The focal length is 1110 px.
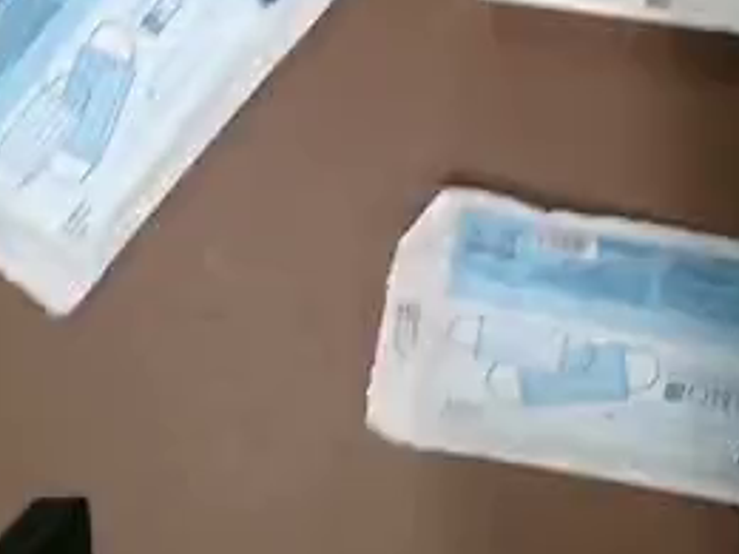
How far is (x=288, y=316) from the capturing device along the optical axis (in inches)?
24.17

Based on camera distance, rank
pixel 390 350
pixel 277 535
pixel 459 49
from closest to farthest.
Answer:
1. pixel 459 49
2. pixel 390 350
3. pixel 277 535

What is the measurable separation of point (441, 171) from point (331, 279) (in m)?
0.084

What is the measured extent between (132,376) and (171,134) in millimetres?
138

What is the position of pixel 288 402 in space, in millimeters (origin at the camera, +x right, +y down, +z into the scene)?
(-43, 68, 626)

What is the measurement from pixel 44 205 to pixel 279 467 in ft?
0.631

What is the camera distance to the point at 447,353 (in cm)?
59.8

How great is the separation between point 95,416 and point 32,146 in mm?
154

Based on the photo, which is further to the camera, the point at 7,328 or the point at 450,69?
the point at 7,328

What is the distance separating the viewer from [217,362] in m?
0.625

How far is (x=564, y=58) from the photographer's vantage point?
1.846 ft

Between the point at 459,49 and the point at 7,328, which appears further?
the point at 7,328

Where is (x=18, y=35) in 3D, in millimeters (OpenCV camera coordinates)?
(-183, -127, 588)

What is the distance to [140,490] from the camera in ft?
2.128

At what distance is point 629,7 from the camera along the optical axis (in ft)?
1.747

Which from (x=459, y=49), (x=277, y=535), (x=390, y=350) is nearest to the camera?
(x=459, y=49)

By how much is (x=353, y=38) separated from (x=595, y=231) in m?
0.162

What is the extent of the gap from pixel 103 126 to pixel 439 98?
178 mm

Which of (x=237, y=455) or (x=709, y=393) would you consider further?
(x=237, y=455)

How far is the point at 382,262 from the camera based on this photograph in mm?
600

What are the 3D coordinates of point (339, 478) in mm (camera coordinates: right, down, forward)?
(-15, 111, 633)

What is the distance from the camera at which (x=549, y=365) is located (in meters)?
0.590

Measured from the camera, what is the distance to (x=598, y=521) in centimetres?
62.1
